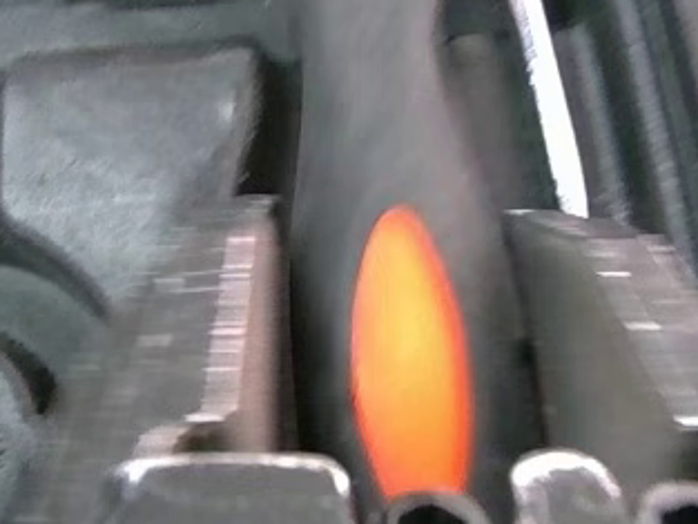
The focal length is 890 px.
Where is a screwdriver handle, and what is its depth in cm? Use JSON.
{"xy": [404, 299], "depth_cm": 8.5}
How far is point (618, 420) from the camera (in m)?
0.065
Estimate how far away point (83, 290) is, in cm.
10.7
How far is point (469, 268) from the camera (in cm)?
8.7
